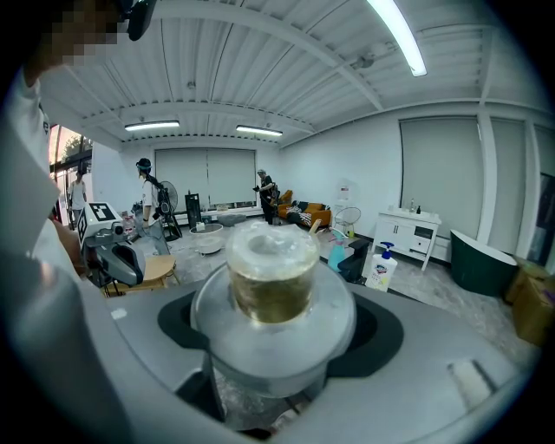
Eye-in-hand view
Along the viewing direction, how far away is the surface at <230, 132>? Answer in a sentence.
From where the picture was taken, the surface at <230, 132> is about 142 in away.
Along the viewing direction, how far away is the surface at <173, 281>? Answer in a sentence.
From where the picture was taken, the surface at <173, 281> is about 56 in away.
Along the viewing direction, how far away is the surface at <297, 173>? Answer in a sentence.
From where the picture was taken, the surface at <297, 173> is about 174 in away.
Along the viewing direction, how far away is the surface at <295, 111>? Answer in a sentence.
From where the picture was taken, the surface at <295, 111> is about 100 in away.
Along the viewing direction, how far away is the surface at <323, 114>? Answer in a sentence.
From where the picture was taken, the surface at <323, 114> is about 103 in away.
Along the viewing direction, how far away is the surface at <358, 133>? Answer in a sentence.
From where the picture was taken, the surface at <358, 133> is about 96 in away.
